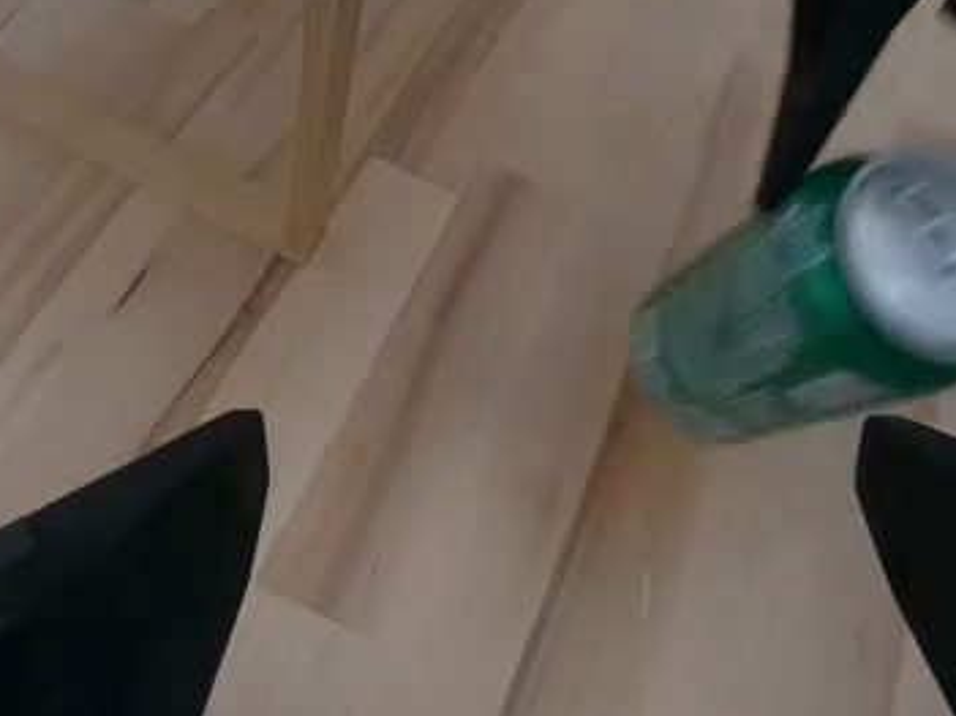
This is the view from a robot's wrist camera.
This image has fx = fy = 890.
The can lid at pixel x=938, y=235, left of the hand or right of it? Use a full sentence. To reach the can lid at pixel x=938, y=235, the hand has to go right.
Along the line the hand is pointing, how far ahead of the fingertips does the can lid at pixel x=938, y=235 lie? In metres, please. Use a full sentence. In the pointing direction, the distance still to close between the jaws and the can lid at pixel x=938, y=235 is 0.104 metres.
